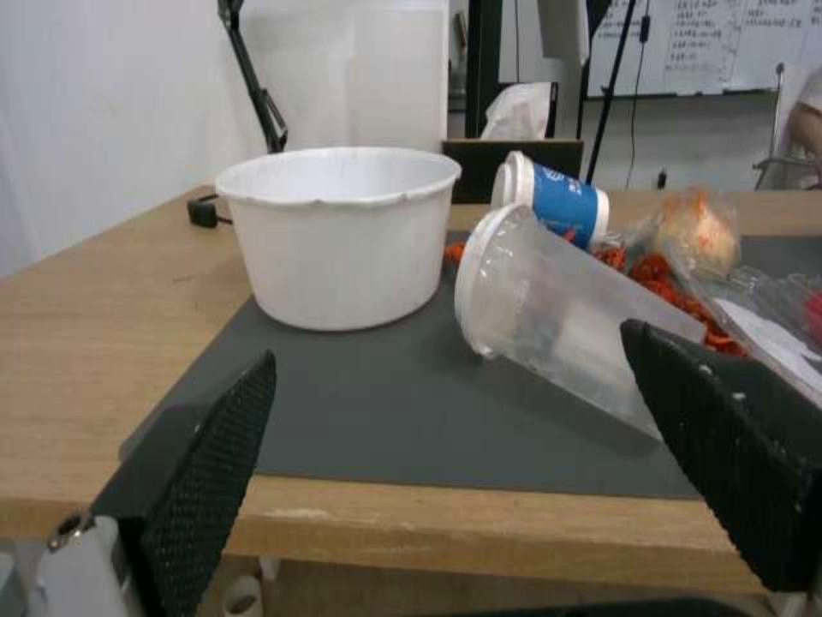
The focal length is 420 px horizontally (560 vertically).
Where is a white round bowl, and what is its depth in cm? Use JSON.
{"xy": [343, 232], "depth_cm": 31.4}
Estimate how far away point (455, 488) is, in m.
0.225
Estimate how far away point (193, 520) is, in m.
0.080
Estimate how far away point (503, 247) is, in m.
0.277
